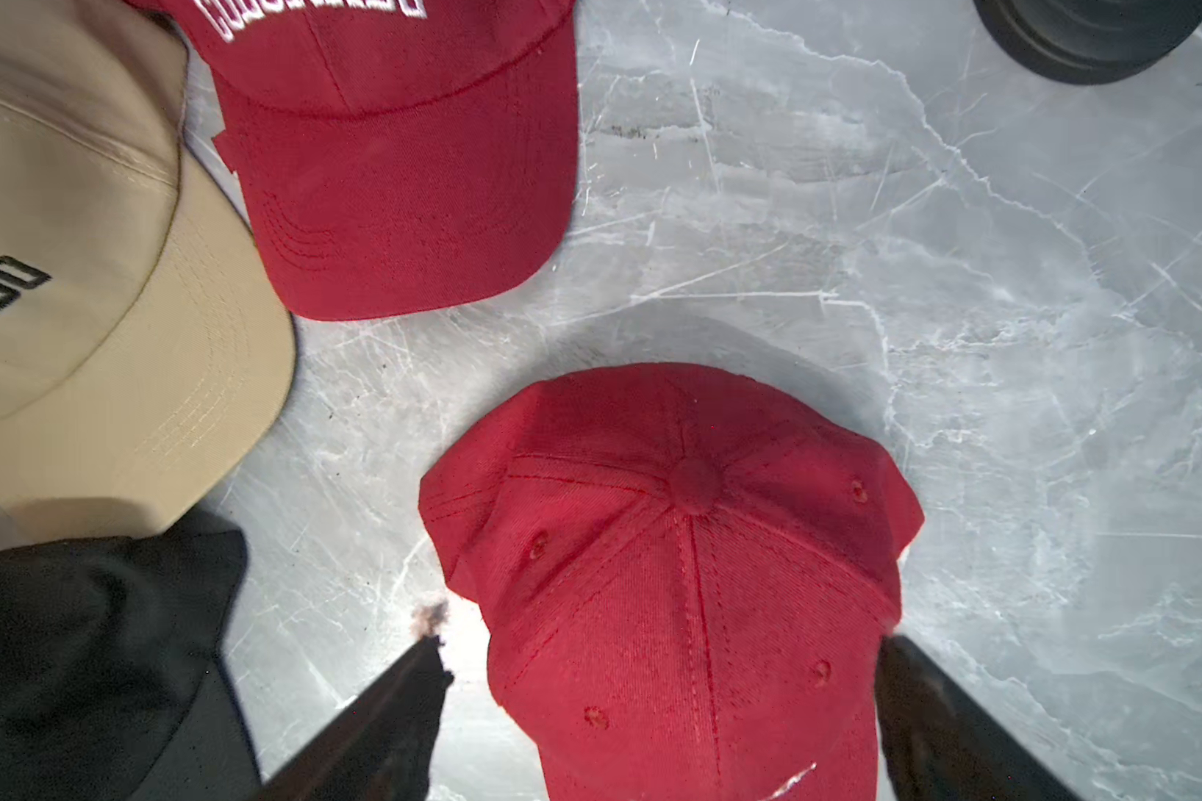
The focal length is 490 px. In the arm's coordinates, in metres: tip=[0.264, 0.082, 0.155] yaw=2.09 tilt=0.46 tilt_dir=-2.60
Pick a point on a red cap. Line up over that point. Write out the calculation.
Red cap: pixel (673, 533)
Spot straight below the gripper: (665, 566)
Gap right in the picture ≈ 0.002 m
Gap up in the picture ≈ 0.008 m
Picture right, in the arm's axes = (cos(yaw), sin(yaw)) = (cos(2.09), sin(2.09)) = (-0.496, 0.868)
Picture up, in the arm's axes = (-sin(yaw), cos(yaw)) = (-0.868, -0.496)
Move = gap right × picture right + gap up × picture up = 0.002 × (-0.496, 0.868) + 0.008 × (-0.868, -0.496) = (-0.008, -0.002) m
New position = tip + move = (0.264, 0.082) + (-0.008, -0.002) = (0.256, 0.080) m
Length of the move = √((-0.008)² + (-0.002)²) = 0.008 m
Lined up before moving (within 0.02 m)? 0.008 < 0.02, so yes
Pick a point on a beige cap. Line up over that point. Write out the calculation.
Beige cap: pixel (129, 319)
Spot straight below the gripper: (665, 566)
Gap right in the picture ≈ -0.247 m
Gap up in the picture ≈ 0.076 m
Picture right, in the arm's axes = (cos(yaw), sin(yaw)) = (cos(2.09), sin(2.09)) = (-0.496, 0.868)
Picture up, in the arm's axes = (-sin(yaw), cos(yaw)) = (-0.868, -0.496)
Move = gap right × picture right + gap up × picture up = -0.247 × (-0.496, 0.868) + 0.076 × (-0.868, -0.496) = (0.057, -0.252) m
New position = tip + move = (0.264, 0.082) + (0.057, -0.252) = (0.321, -0.170) m
Length of the move = √(0.057² + (-0.252)²) = 0.258 m
Lined up before moving (within 0.02 m)? 0.258 ≥ 0.02, so no
